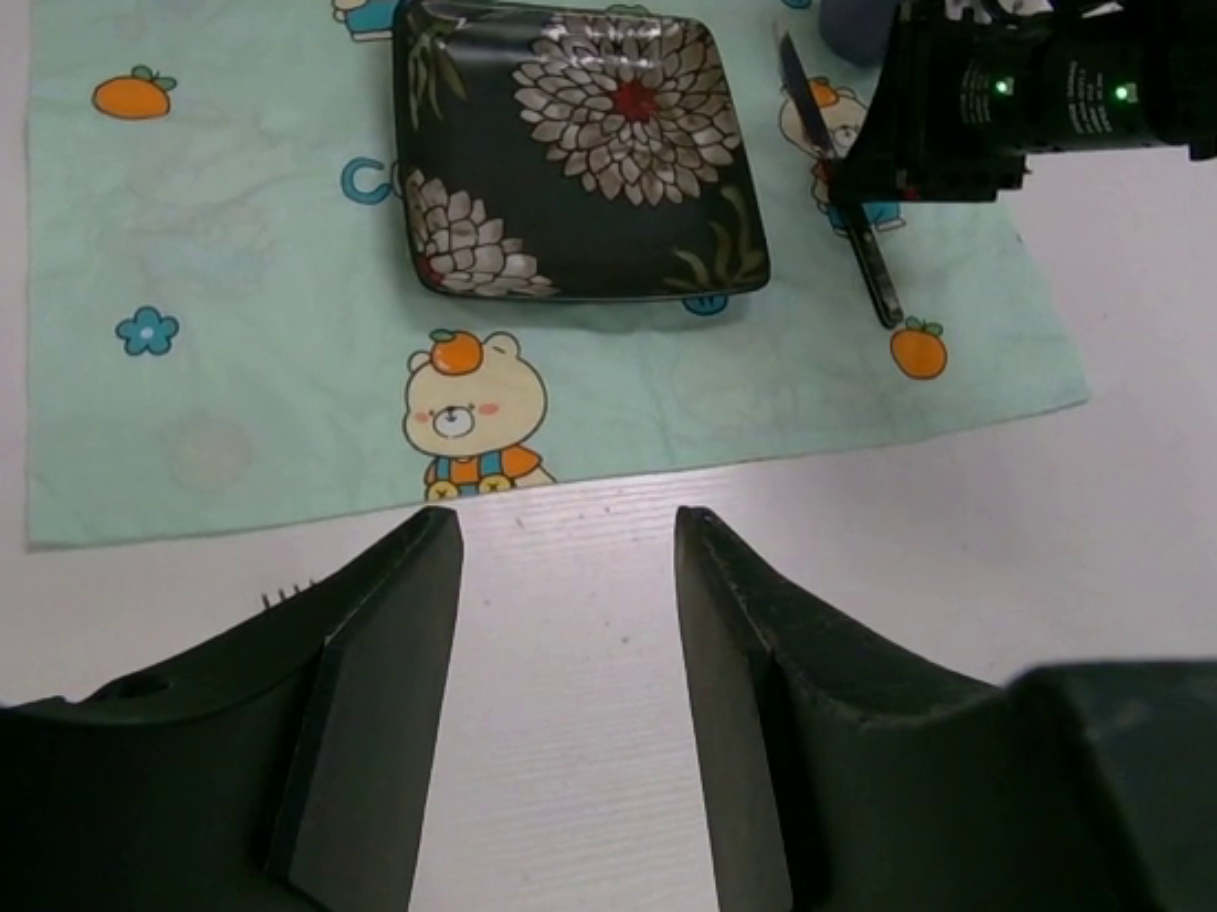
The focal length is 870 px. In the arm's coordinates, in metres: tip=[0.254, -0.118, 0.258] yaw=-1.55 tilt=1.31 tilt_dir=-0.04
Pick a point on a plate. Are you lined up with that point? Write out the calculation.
Plate: pixel (579, 151)
Where the gripper would land if lowered vertically: (453, 695)
Offset right in the image ≈ 0.052 m
Offset up in the image ≈ 0.292 m
Image right, in the arm's axes = (cos(yaw), sin(yaw)) = (cos(-1.55), sin(-1.55)) = (0.021, -1.000)
Image up, in the arm's axes = (-sin(yaw), cos(yaw)) = (1.000, 0.021)
Move = offset right × image right + offset up × image up = 0.052 × (0.021, -1.000) + 0.292 × (1.000, 0.021) = (0.293, -0.046) m
Target = tip + move = (0.254, -0.118) + (0.293, -0.046) = (0.547, -0.164) m
Distance to move = √(0.293² + (-0.046)²) = 0.297 m
Lined up (within 0.02 m)? 0.297 ≥ 0.02, so no
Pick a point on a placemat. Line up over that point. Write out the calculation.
Placemat: pixel (215, 217)
Where the gripper would land if lowered vertically: (453, 695)
Offset right in the image ≈ -0.131 m
Offset up in the image ≈ 0.224 m
Image right, in the arm's axes = (cos(yaw), sin(yaw)) = (cos(-1.55), sin(-1.55)) = (0.021, -1.000)
Image up, in the arm's axes = (-sin(yaw), cos(yaw)) = (1.000, 0.021)
Move = offset right × image right + offset up × image up = -0.131 × (0.021, -1.000) + 0.224 × (1.000, 0.021) = (0.221, 0.136) m
Target = tip + move = (0.254, -0.118) + (0.221, 0.136) = (0.475, 0.018) m
Distance to move = √(0.221² + 0.136²) = 0.259 m
Already lined up (within 0.02 m)? 0.259 ≥ 0.02, so no
